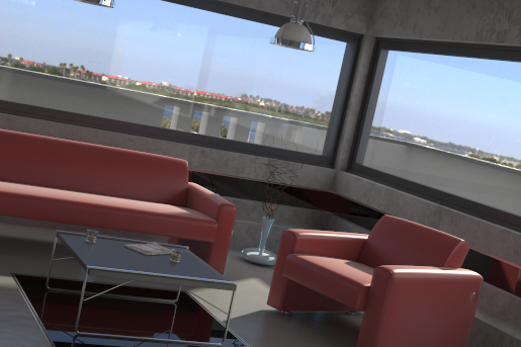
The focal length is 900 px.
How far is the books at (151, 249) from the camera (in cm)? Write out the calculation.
Edge pixels: (126, 248), (168, 248)
Actual span: about 30.4 cm
Span in pixels = 168 - 126 = 42 px
Distance from the camera = focal length * actual span / span in pixels = 900 * 30.4 / 42 = 651.4 cm
